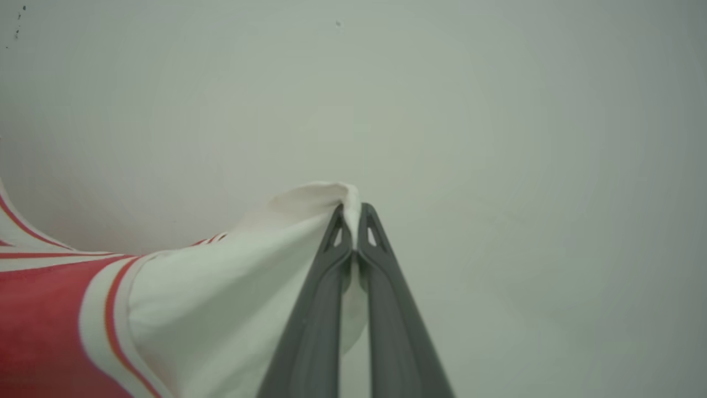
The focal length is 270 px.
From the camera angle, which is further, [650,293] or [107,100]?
[650,293]

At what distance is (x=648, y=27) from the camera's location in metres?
0.291

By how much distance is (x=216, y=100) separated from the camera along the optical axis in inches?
11.19

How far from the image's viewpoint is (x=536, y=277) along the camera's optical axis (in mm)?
334

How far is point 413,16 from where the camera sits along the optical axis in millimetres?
307

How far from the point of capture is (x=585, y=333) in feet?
1.162

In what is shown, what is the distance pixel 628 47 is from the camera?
29.5 centimetres

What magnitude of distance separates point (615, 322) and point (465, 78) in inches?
15.14

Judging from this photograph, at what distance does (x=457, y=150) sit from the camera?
0.313 m

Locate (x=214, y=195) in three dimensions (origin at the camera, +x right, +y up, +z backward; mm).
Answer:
(-154, 0, -300)

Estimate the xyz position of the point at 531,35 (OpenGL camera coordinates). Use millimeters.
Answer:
(203, 182, -300)

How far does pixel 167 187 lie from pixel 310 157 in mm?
162

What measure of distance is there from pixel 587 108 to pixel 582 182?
3.41 inches

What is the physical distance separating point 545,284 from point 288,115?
375mm

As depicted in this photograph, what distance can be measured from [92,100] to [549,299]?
0.592 m

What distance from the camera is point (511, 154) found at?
0.315 m

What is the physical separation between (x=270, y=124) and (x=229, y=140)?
1.87 inches

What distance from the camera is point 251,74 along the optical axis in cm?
28.6

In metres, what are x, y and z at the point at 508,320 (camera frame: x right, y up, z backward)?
(0.210, -0.168, -0.356)
